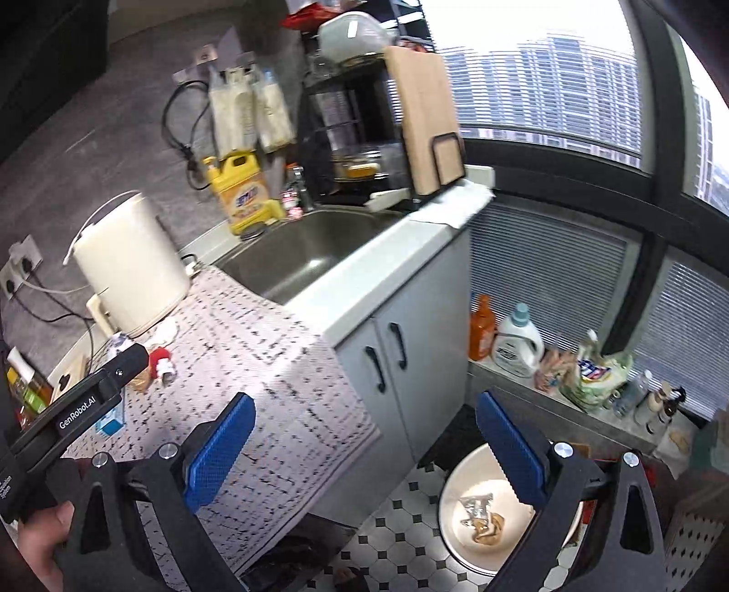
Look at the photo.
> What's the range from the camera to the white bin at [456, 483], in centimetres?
The white bin at [456, 483] appears at a camera distance of 38.7 centimetres.
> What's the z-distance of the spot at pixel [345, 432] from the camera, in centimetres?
Along the camera's viewing axis, the spot at pixel [345, 432] is 44.1 centimetres out.
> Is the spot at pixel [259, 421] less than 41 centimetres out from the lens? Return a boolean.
True
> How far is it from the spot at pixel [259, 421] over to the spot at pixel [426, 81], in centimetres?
A string stretched from the spot at pixel [259, 421] to the spot at pixel [426, 81] would measure 62.7 centimetres.
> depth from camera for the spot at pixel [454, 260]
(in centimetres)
The distance from the camera to the spot at pixel [454, 260] is 56.4 centimetres.
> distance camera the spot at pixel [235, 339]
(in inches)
The spot at pixel [235, 339] sits 14.3 inches from the camera.
